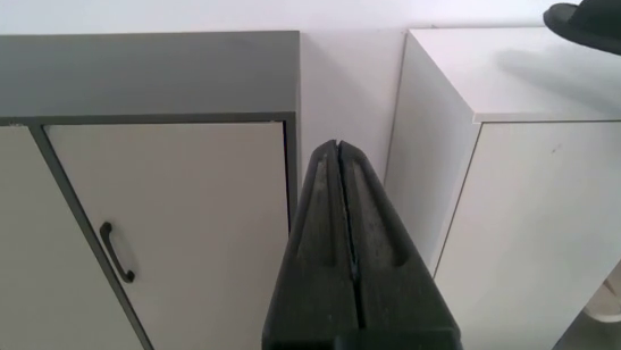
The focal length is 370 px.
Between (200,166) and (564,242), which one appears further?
(564,242)

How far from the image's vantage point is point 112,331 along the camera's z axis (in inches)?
22.83

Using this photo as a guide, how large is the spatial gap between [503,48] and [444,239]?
0.858 ft

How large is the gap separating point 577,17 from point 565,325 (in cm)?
48.3

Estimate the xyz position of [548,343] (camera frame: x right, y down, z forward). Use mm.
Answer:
(388, 275, 628)

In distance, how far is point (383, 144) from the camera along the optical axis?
693mm

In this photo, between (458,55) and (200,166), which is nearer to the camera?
(200,166)

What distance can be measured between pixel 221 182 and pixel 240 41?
228 millimetres

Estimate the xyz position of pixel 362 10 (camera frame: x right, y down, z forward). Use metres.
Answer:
(0.075, -0.239, 0.551)

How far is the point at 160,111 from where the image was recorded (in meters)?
0.356

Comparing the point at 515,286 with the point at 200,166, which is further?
the point at 515,286

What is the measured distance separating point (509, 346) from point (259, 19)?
0.651 m

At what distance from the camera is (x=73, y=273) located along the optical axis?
494mm

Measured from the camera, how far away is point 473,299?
538 millimetres

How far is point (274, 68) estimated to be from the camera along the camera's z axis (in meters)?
0.438

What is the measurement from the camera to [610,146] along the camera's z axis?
1.236 ft

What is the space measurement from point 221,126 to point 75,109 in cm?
14.5

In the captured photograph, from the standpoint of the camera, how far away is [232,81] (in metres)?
0.409

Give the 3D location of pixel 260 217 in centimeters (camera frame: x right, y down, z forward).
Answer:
(-5.7, 4.7, 42.5)

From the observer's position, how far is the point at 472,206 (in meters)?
0.421

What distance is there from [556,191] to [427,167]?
0.142 meters
